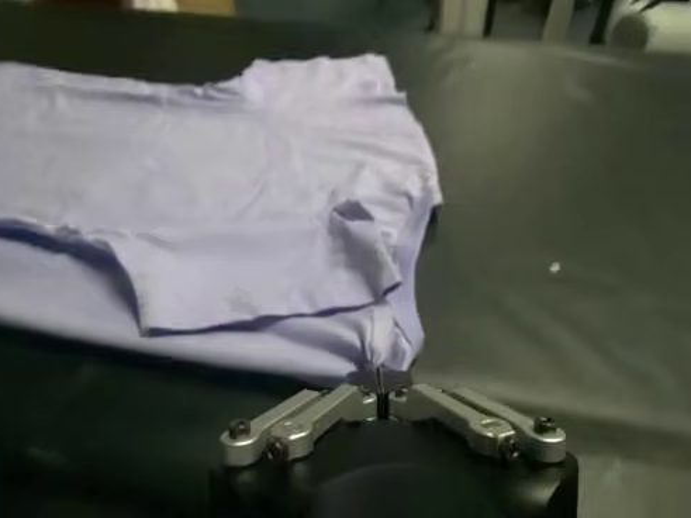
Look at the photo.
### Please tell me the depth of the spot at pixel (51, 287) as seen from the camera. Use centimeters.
Roughly 28.2 cm.

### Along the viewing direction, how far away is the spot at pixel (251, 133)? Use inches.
15.8 in or so.

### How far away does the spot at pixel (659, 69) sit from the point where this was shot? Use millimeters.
531 mm or so.

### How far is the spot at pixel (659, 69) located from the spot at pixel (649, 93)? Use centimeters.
Roughly 7.0 cm.

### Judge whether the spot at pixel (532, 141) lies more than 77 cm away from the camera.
No

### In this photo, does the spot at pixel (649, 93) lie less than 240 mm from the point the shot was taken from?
No

